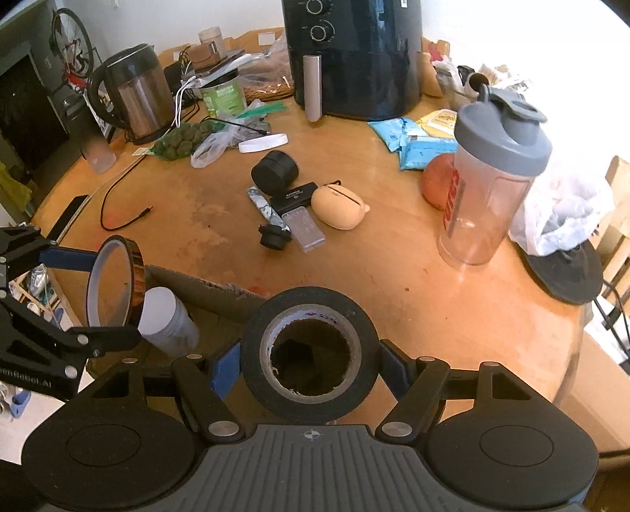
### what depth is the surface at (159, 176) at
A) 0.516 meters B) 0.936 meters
A

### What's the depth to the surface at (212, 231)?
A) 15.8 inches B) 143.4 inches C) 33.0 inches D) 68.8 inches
A

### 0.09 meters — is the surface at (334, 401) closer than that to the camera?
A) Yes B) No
B

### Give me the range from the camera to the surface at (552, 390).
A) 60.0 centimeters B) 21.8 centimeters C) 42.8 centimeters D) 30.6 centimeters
B

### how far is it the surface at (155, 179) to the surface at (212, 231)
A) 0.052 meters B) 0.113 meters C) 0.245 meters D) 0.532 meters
C

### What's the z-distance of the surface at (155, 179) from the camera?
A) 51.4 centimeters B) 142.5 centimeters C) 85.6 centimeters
A

